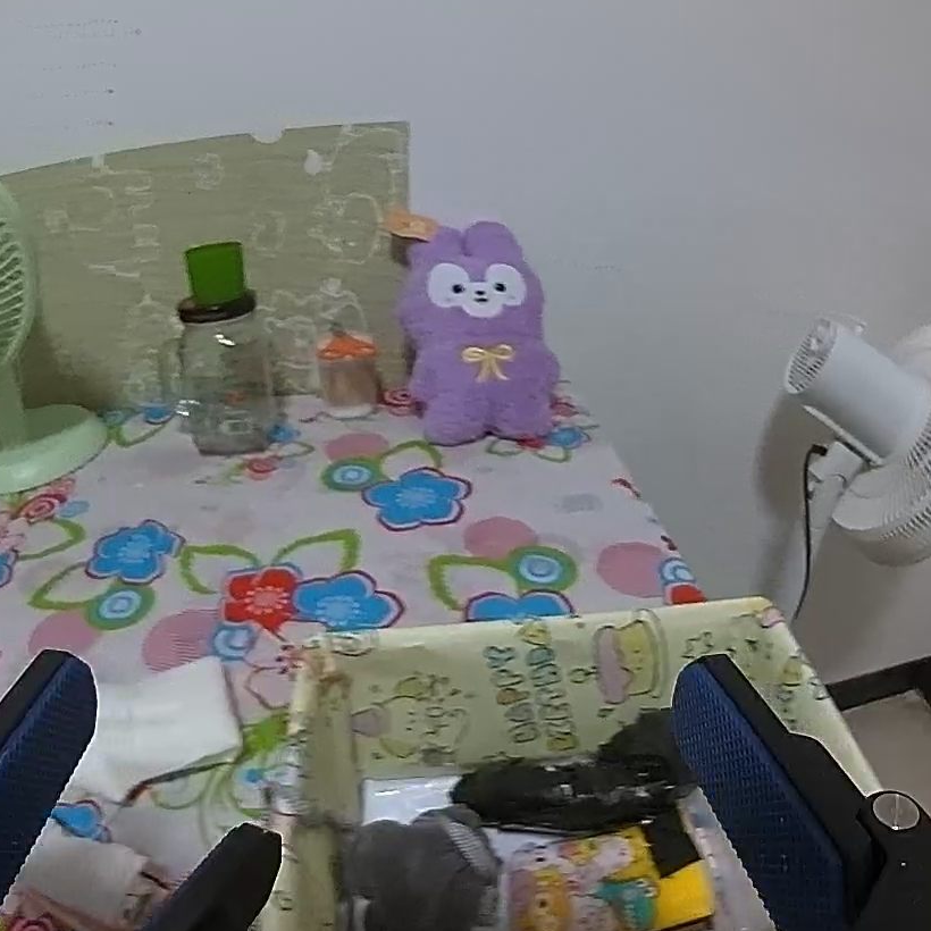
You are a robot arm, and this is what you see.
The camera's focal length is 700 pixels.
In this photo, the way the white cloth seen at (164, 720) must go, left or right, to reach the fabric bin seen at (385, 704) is right.
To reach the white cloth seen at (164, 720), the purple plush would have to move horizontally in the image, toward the left.
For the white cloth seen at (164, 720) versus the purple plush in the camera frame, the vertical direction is down.
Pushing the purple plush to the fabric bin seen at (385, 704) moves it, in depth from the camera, closer
